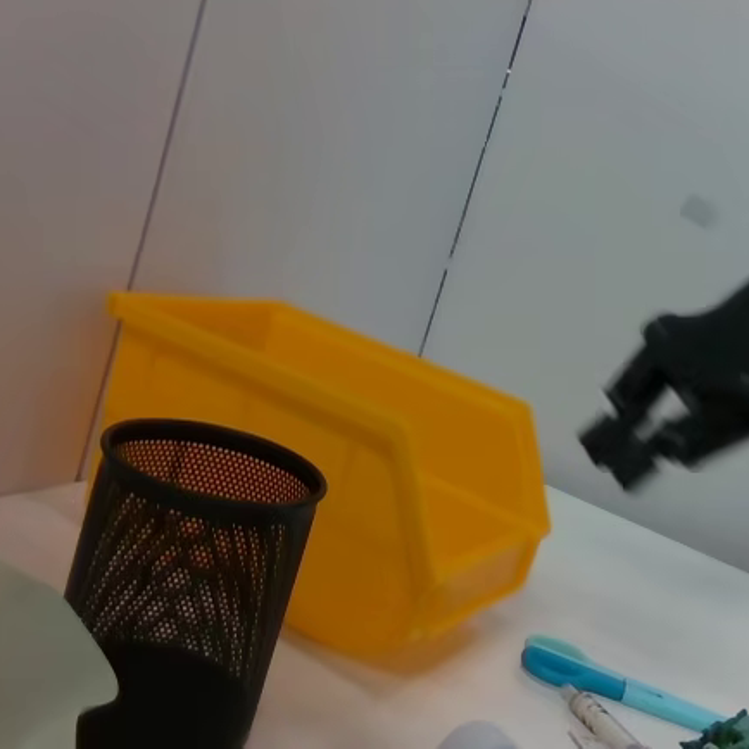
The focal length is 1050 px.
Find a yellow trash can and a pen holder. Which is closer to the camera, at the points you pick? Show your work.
Yellow trash can: pixel (365, 473), depth ~ 47.2 cm
Pen holder: pixel (194, 570), depth ~ 35.8 cm
Compare the depths: 35.8 < 47.2
Closer: pen holder
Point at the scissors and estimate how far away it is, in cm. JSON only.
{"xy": [608, 680], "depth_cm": 53.8}
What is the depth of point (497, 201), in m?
0.939
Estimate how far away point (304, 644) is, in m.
0.494
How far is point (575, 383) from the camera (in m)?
0.925
